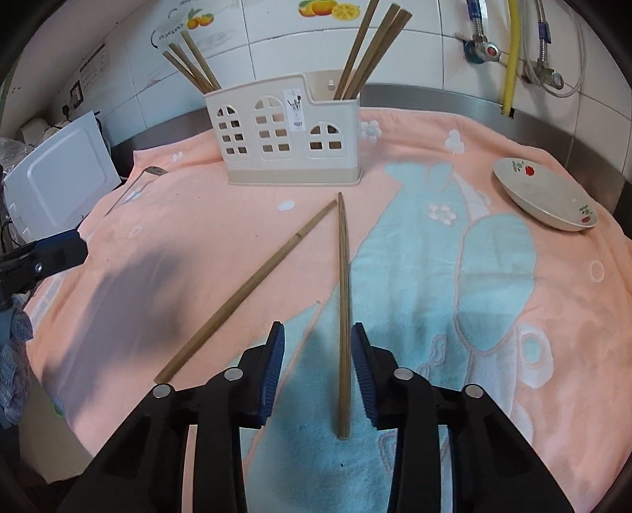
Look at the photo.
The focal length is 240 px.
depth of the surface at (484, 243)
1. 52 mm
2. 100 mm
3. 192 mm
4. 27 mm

3

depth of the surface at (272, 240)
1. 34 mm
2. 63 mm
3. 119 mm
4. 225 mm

4

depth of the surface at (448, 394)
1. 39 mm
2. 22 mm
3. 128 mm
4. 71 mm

4

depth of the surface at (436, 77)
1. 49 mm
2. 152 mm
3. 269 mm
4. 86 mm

3

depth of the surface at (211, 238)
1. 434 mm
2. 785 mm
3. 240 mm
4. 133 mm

3

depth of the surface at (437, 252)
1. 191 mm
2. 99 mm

1

